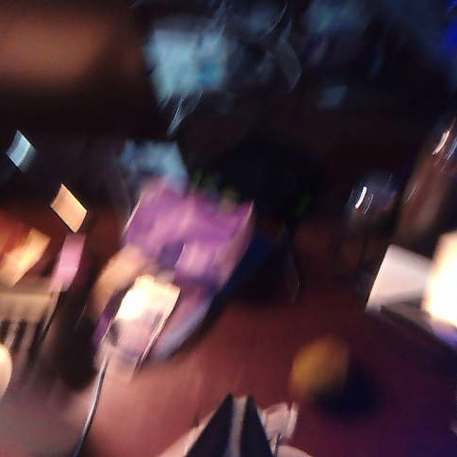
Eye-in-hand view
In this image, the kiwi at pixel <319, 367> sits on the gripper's right.
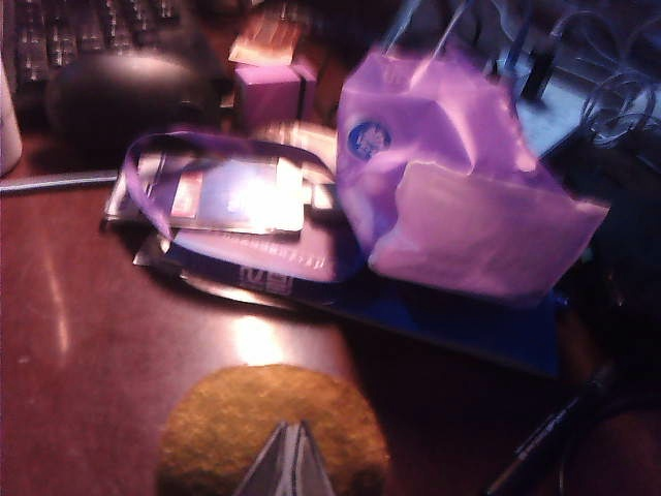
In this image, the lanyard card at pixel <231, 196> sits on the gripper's left.
